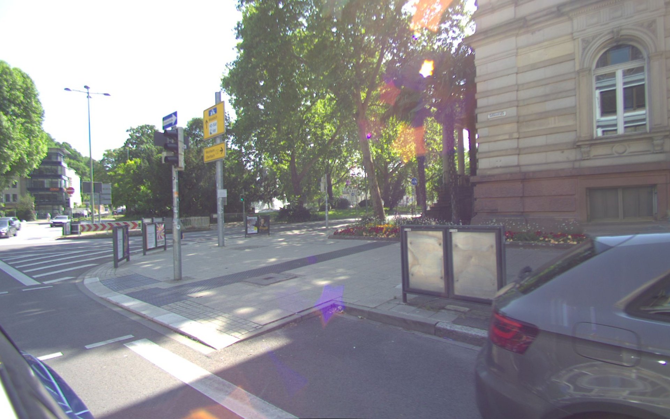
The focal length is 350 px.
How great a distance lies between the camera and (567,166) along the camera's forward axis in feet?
33.2

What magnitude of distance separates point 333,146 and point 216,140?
30.7 m

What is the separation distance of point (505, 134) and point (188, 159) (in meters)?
32.8

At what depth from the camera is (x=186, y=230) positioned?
98.4 feet

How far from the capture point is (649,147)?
899 cm

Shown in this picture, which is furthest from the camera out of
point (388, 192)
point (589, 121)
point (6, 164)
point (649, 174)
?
point (6, 164)

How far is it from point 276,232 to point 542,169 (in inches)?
642

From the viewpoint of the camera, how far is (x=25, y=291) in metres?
7.12

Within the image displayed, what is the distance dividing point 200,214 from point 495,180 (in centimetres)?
3172

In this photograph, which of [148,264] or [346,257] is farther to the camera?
[148,264]

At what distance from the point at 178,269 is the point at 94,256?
20.4ft

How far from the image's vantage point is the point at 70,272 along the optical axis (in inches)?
370

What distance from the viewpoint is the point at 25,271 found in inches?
385

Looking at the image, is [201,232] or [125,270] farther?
[201,232]

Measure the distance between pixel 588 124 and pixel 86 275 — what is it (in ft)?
46.1

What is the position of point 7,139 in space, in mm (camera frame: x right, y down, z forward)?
(-53619, -11086, 57855)

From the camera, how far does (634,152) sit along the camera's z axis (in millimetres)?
9162

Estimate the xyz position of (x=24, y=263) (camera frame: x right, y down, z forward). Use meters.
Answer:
(-10.07, 1.76, 11.47)

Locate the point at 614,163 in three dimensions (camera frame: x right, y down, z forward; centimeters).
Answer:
(766, -116, 936)

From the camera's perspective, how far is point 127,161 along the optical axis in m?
62.6

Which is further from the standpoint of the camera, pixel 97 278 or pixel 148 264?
pixel 148 264

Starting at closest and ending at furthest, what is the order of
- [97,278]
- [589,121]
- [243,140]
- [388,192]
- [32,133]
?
[97,278], [589,121], [243,140], [388,192], [32,133]

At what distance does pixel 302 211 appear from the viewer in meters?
35.3
